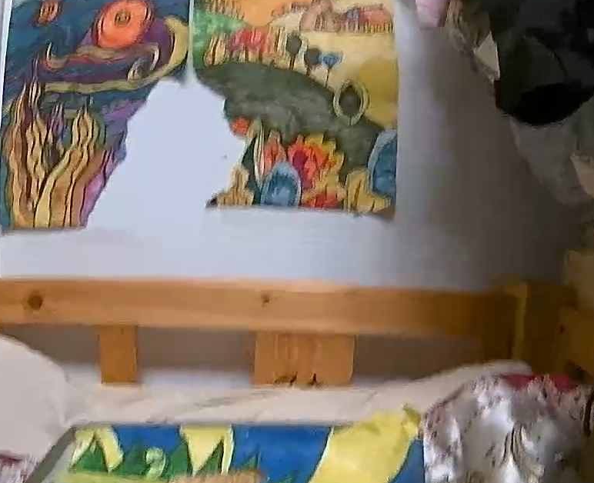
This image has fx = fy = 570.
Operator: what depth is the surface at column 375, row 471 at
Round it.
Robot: 0.50 m
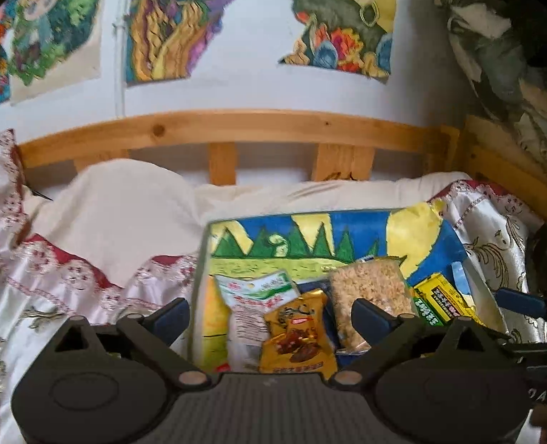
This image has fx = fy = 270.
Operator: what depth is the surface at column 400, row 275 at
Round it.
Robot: 0.24 m
